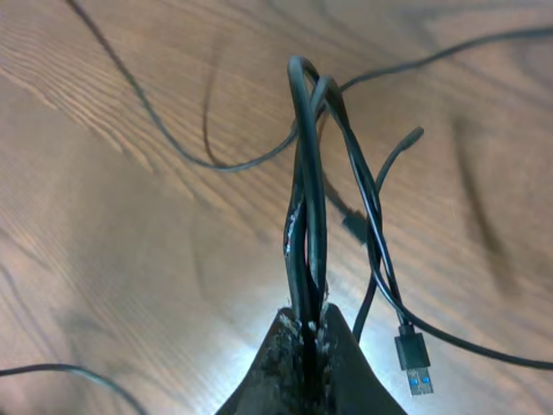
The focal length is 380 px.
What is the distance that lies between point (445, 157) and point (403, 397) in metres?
0.195

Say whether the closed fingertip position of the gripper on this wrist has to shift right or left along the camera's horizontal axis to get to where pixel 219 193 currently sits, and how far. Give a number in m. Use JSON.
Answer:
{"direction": "left", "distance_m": 0.065}

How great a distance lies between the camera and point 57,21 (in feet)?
1.939

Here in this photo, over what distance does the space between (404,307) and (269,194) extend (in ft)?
0.537

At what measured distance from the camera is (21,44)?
24.69 inches

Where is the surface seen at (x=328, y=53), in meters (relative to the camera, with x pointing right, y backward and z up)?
(0.052, -0.364, 0.151)

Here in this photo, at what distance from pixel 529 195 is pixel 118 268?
16.76 inches

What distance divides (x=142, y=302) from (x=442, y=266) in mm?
318

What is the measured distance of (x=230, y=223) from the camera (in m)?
0.387

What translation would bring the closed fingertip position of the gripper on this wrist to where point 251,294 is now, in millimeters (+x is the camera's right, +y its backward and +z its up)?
(-29, -269, -50)

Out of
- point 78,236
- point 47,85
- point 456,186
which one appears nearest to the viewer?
point 456,186

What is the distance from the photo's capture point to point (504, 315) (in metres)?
0.264

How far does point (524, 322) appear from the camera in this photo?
0.257 metres

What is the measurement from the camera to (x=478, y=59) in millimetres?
299

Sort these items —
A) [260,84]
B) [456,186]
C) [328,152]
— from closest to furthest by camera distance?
[456,186] < [328,152] < [260,84]

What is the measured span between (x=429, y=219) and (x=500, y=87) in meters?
0.121

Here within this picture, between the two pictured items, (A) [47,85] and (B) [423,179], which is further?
(A) [47,85]

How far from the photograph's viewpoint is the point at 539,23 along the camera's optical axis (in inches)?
11.05

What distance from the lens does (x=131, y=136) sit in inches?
18.66

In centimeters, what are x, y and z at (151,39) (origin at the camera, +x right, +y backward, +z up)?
(-15.9, -48.6, 21.4)

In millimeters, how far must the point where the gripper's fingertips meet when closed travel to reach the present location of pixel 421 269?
230

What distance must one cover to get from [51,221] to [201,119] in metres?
0.265

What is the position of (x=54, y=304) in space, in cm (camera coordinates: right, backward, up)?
(-28.2, -49.3, -12.4)

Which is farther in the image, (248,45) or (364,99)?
(248,45)

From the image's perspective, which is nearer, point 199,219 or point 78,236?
point 199,219

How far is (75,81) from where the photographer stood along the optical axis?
0.545 metres

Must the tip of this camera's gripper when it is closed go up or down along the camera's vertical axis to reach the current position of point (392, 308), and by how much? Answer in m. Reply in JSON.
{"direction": "down", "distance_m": 0.048}
